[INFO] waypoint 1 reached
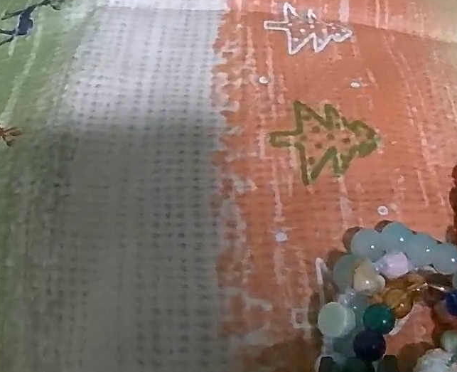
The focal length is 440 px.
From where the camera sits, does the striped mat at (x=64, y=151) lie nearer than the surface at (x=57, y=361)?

No

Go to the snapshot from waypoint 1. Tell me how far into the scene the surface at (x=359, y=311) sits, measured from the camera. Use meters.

0.124 m

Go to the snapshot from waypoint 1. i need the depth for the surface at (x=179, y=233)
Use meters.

0.147 m

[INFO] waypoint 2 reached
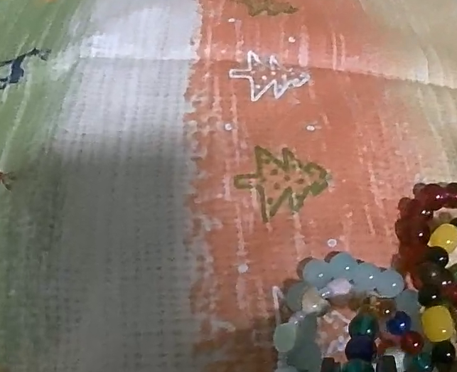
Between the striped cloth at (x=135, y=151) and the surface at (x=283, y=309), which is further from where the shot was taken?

The striped cloth at (x=135, y=151)

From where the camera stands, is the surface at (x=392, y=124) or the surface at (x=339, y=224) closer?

The surface at (x=339, y=224)

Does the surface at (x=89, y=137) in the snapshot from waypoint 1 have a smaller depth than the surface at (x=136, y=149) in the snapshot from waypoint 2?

Yes

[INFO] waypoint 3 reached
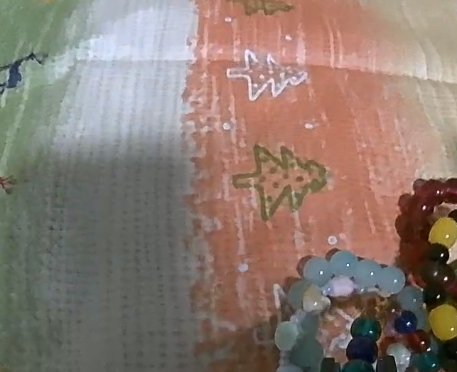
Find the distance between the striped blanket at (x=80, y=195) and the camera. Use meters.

0.187 m

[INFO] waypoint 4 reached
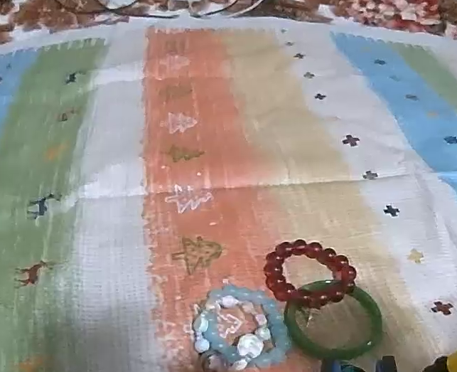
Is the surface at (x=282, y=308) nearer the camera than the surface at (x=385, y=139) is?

Yes

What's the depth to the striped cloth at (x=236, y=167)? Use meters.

0.453 m

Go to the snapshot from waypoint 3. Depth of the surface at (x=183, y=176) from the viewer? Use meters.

0.195 m

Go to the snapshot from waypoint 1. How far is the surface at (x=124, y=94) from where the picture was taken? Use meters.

0.177 m

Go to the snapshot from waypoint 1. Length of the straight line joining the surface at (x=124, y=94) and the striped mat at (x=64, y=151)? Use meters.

0.034 m

